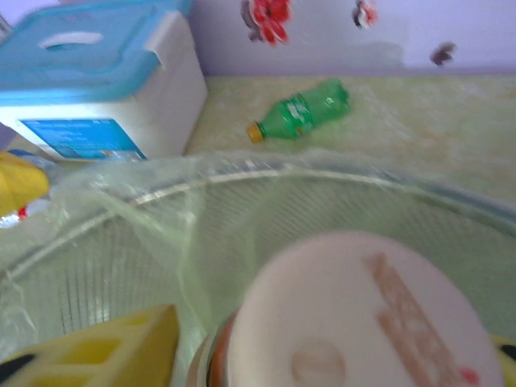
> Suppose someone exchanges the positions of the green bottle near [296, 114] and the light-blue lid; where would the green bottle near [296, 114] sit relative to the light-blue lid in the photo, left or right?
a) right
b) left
b
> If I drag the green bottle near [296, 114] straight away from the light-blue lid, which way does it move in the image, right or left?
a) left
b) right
b
